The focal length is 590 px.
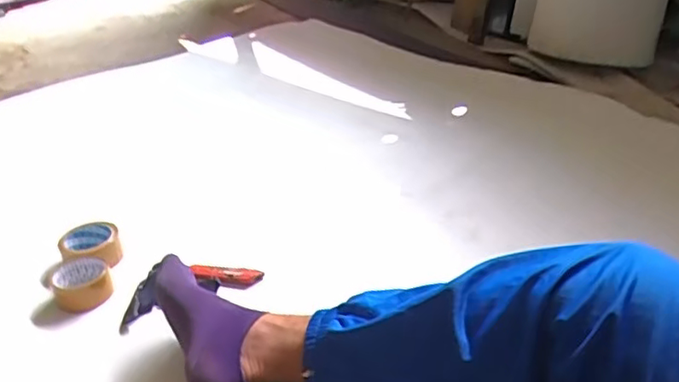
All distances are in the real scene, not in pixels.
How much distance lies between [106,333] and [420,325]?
46.0 centimetres

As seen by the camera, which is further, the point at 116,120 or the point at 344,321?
the point at 116,120

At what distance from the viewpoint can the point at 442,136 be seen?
1.284m

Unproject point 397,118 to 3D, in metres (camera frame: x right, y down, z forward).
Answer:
(0.129, -0.162, 1.306)

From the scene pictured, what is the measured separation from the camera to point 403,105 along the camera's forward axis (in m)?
1.357

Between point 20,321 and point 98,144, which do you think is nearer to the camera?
point 20,321

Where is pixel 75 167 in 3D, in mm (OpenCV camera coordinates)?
(-688, -61, 1537)

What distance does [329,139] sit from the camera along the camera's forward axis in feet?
4.591

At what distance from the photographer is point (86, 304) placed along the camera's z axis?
871 millimetres

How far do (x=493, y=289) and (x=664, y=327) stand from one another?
0.155 m

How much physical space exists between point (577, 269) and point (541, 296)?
0.139 ft

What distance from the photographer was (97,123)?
4.762ft

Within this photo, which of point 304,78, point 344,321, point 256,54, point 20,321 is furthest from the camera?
point 256,54

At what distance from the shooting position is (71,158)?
1528 millimetres

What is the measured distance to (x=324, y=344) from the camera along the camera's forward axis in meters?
0.647

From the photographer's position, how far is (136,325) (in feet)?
2.715

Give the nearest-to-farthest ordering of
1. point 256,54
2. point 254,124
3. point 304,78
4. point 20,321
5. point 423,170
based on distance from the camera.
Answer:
point 20,321
point 423,170
point 254,124
point 304,78
point 256,54

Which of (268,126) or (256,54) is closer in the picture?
(268,126)

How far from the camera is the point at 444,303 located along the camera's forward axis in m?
0.599

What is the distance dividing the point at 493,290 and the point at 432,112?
799mm

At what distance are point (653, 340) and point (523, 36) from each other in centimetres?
146.3

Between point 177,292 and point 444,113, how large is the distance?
799mm

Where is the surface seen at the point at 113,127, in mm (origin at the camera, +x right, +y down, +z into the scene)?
(-559, -157, 1455)
